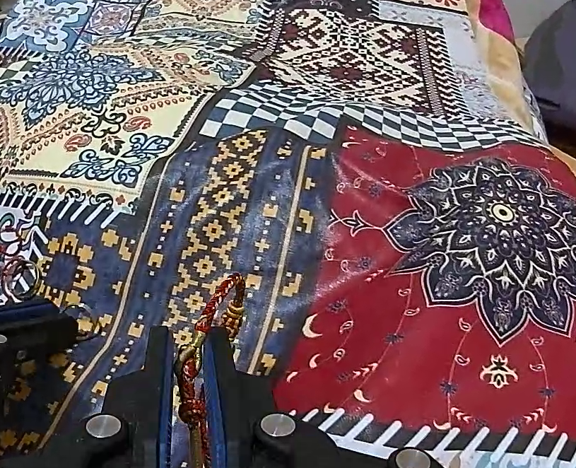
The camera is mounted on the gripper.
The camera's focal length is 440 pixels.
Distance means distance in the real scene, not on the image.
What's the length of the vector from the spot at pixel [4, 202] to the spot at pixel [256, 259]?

0.170 meters.

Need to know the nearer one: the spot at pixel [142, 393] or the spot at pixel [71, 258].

The spot at pixel [142, 393].

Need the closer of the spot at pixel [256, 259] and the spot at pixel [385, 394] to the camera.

The spot at pixel [385, 394].

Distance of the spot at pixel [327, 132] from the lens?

0.261 meters.

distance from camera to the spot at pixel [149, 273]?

0.207 meters.

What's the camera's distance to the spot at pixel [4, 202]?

0.236 meters.

